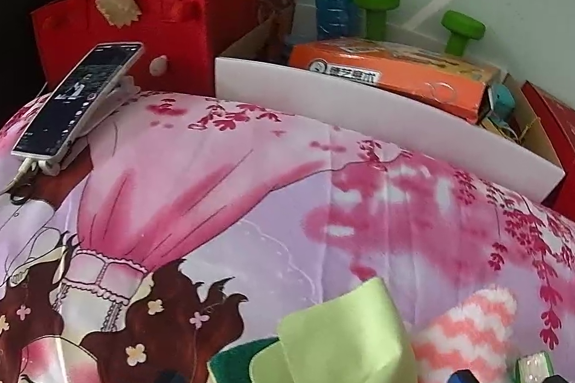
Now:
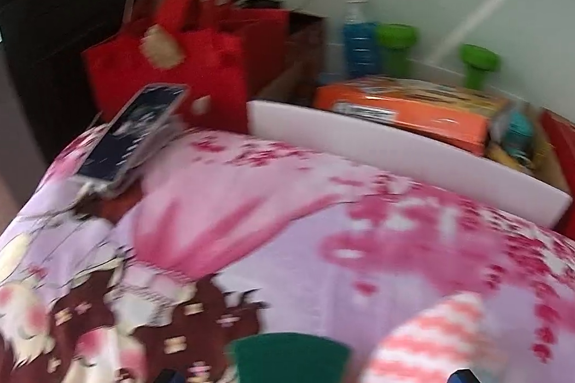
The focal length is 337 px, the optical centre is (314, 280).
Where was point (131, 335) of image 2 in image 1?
[82, 344]
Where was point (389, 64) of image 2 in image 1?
[366, 27]
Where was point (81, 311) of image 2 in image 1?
[21, 318]
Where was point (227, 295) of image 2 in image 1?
[198, 287]
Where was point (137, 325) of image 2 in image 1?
[88, 332]
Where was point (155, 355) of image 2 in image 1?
[111, 370]
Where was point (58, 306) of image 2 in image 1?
out of view
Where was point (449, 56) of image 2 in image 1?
[431, 21]
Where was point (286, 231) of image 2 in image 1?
[262, 205]
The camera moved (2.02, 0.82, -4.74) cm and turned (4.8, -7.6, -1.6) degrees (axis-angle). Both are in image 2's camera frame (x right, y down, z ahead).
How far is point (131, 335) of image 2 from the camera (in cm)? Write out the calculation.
In image 1: (82, 344)
Lens distortion: too large to triangulate
Depth: about 22.5 cm
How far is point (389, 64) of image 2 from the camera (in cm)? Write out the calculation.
In image 1: (366, 27)
Lens distortion: too large to triangulate
Depth: about 49.5 cm
